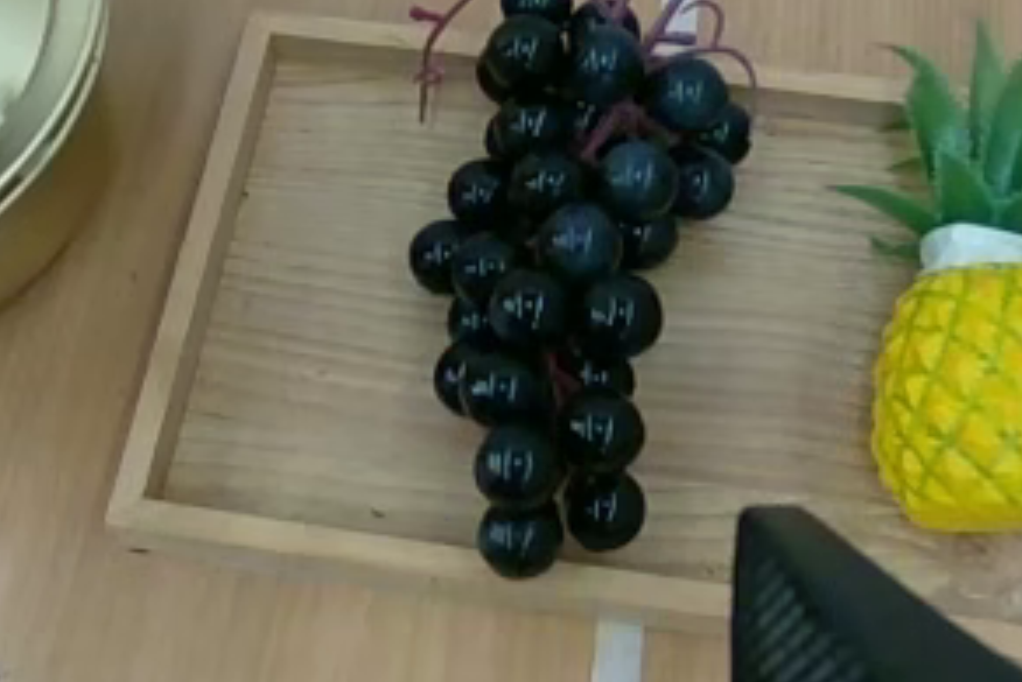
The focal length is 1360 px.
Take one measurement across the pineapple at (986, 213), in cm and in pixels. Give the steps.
True size ~ 12.8 cm
Endpoints: (979, 26), (998, 529)
Size in the image = sqrt((998 - 979)**2 + (529 - 26)**2) = 503 px
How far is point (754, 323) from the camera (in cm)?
37.8
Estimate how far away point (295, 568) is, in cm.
35.8
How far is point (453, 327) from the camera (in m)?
0.362
